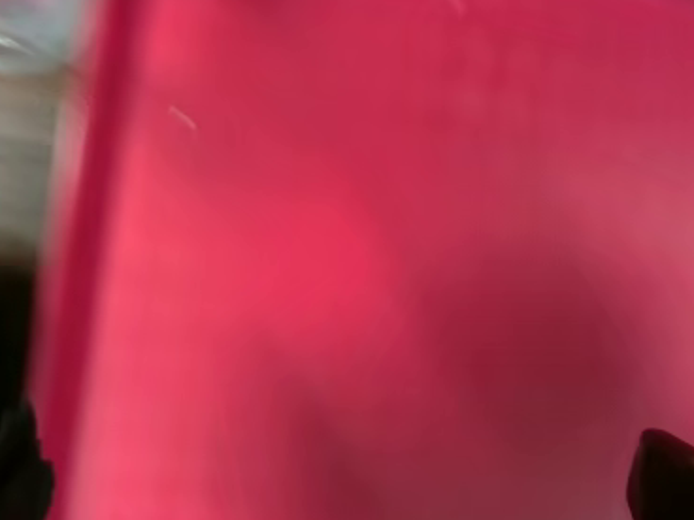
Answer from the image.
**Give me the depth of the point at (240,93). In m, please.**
approx. 0.197 meters

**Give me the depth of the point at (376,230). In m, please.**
approx. 0.214 meters

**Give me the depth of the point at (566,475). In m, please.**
approx. 0.248 meters

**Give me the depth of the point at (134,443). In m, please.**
approx. 0.206 meters

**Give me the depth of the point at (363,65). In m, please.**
approx. 0.205 meters

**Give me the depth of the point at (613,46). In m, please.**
approx. 0.226 meters

